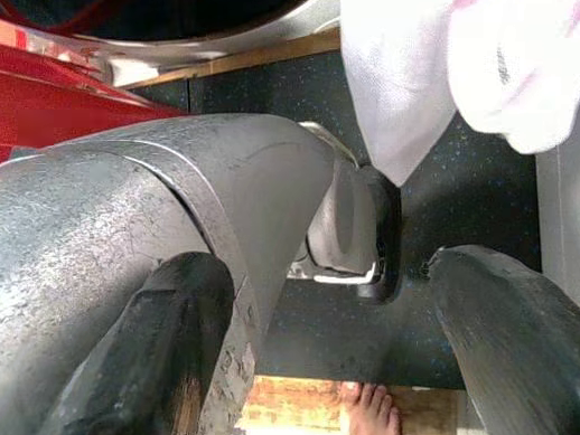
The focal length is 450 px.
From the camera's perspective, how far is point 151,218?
0.12 meters

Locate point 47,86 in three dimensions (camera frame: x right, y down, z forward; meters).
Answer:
(-0.253, -0.137, 0.464)

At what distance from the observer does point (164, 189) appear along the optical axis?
126 millimetres

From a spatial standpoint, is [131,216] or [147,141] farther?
[147,141]

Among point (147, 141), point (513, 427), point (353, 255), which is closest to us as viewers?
point (513, 427)

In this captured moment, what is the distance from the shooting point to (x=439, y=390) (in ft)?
2.25

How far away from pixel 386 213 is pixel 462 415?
1.246 ft

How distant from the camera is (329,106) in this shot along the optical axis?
2.166ft

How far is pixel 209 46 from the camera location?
70.1 centimetres

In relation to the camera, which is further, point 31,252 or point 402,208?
point 402,208

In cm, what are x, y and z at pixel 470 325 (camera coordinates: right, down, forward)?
(3.3, 2.0, 8.5)

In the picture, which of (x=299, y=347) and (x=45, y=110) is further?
(x=299, y=347)

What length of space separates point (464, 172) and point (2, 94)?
1.778 ft

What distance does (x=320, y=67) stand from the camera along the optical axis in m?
0.66

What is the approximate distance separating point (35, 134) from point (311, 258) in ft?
1.07

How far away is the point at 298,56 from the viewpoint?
0.68 meters

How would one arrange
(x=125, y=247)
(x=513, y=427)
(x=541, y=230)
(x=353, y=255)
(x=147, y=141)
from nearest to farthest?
(x=513, y=427), (x=125, y=247), (x=147, y=141), (x=353, y=255), (x=541, y=230)

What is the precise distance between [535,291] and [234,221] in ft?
0.32

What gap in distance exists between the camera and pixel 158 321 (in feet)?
0.22

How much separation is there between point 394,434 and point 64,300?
70.8 cm

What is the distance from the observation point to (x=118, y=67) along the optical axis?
78.0cm

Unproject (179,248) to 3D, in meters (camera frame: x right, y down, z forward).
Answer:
(-0.029, 0.008, 0.120)

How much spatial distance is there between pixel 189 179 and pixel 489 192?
1.798 ft
